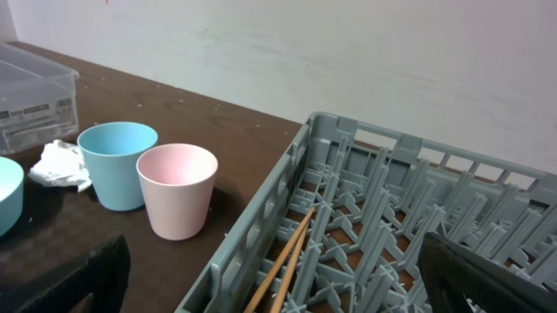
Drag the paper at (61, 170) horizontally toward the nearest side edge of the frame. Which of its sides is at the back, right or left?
right
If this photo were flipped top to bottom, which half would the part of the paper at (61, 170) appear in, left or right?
left
